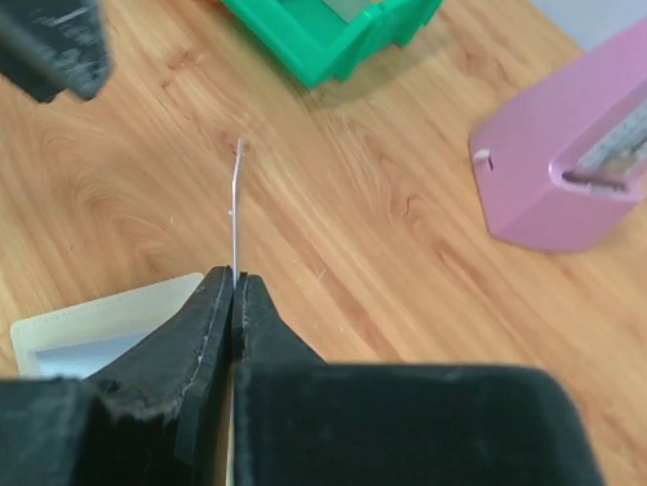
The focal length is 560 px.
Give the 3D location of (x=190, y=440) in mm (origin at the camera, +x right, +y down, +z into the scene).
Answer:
(-14, 21, 59)

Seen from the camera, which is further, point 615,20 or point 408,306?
point 615,20

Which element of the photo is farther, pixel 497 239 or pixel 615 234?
pixel 615 234

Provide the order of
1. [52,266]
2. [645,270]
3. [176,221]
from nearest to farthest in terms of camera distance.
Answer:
[52,266]
[176,221]
[645,270]

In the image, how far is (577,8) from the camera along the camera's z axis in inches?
23.97

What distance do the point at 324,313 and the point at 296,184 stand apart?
98 mm

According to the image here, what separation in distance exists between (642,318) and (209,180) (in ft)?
1.132

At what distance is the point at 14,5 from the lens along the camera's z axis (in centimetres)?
12.4

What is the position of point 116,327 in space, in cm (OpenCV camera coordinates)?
(-10.7, 4.4, 27.9)

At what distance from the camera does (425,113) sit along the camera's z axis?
0.484 metres

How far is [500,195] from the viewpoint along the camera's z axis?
1.426ft

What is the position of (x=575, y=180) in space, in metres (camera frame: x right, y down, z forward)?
(0.173, -0.044, 0.405)

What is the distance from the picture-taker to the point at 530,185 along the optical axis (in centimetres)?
41.1

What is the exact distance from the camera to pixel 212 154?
383mm

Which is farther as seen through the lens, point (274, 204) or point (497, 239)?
point (497, 239)

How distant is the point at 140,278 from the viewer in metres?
0.321

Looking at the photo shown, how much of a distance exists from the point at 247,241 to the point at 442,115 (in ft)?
0.746

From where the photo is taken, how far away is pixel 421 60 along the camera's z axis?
1.700 ft

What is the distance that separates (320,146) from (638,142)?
20.9cm

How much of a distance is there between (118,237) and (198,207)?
2.21 inches

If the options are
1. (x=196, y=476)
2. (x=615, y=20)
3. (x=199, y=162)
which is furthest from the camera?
(x=615, y=20)

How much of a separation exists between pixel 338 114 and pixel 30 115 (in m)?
0.231

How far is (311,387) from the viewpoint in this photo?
0.034 m
